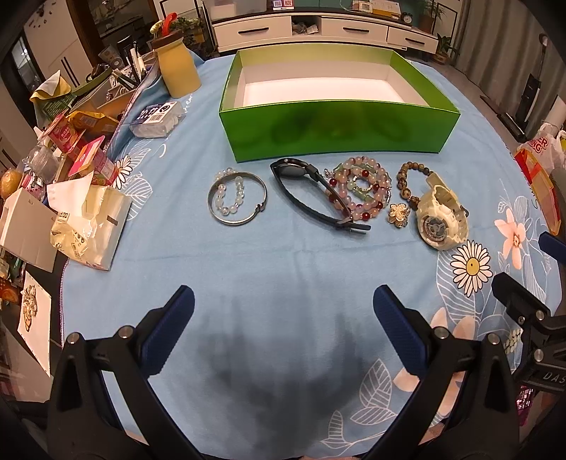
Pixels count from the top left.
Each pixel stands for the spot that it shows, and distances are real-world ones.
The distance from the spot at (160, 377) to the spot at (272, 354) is 11 cm.
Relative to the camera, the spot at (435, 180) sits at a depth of 19 cm.
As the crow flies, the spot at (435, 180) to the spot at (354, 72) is 26 cm.
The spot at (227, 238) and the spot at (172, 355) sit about 13 cm from each other.
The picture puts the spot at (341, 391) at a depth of 13 cm.
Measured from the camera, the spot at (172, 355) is 15 cm away.
